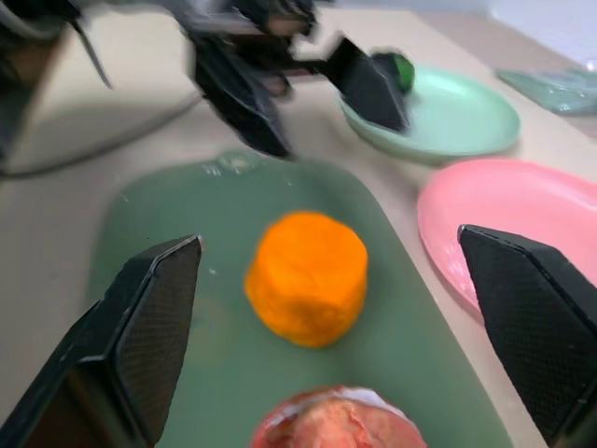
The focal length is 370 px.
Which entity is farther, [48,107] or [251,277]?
[48,107]

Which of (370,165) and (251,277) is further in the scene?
(370,165)

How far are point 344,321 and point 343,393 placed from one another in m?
0.06

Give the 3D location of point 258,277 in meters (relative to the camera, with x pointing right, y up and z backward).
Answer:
(-0.019, -0.029, -0.195)

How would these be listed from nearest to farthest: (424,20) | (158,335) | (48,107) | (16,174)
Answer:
(158,335)
(16,174)
(48,107)
(424,20)

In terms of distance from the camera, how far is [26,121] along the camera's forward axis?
358 mm

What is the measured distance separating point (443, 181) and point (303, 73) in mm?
172

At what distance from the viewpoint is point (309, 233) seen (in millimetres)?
203

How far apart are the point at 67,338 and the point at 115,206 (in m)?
0.24

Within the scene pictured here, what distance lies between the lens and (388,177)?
341 millimetres

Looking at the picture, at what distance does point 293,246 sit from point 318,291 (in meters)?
0.03

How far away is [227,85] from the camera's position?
0.16 meters

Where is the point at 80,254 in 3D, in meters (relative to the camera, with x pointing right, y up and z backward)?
(-0.145, -0.021, -0.248)

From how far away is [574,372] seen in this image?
0.202 ft

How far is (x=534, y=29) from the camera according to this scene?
65.7cm

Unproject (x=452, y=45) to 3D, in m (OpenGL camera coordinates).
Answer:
(0.277, 0.309, -0.636)

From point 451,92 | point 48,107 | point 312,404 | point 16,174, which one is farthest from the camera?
point 451,92

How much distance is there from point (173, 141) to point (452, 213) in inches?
10.24

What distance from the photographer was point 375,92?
0.20m

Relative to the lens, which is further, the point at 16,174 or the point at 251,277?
the point at 16,174

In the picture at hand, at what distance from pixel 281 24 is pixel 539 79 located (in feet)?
1.70

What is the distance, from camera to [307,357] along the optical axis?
211 millimetres

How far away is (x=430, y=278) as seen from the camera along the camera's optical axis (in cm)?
25.9
